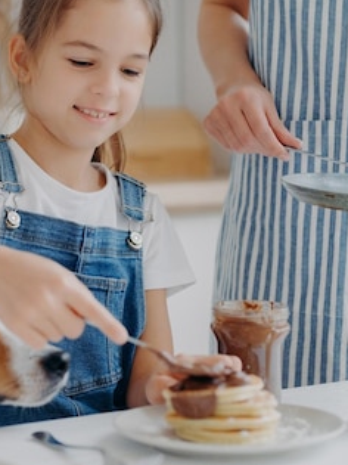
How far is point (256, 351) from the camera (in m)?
1.189
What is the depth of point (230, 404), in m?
1.015
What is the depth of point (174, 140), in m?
3.145
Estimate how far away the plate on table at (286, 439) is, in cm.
105.4
